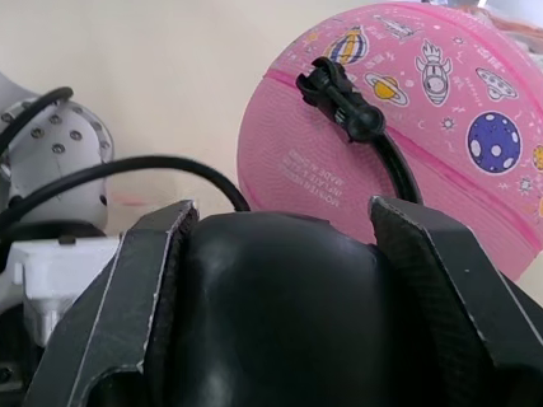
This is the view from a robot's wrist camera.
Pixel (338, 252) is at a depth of 3.2 inches.
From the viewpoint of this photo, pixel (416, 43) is 8.3 inches away.
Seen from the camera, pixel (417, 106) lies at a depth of 8.1 inches.
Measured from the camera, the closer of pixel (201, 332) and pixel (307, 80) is pixel (201, 332).
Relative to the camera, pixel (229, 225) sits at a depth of 3.3 inches.
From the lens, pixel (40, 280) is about 6.6 inches away.
